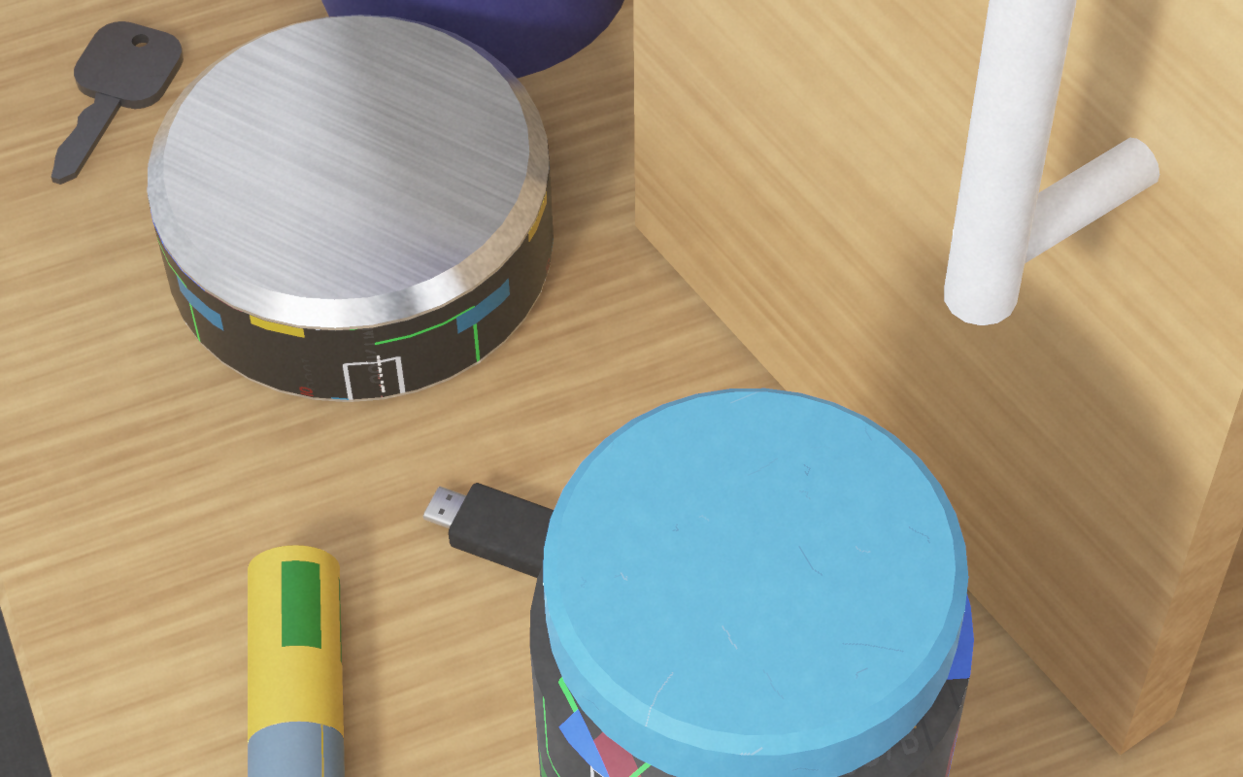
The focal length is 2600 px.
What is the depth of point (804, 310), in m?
0.52
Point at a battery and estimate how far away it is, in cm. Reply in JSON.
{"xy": [294, 664], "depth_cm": 49.6}
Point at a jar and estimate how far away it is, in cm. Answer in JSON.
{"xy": [751, 599], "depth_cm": 36.1}
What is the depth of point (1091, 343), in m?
0.43
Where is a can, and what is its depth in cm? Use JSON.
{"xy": [352, 207], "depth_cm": 53.7}
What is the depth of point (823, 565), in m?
0.36
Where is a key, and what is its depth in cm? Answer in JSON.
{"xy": [116, 85], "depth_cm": 59.9}
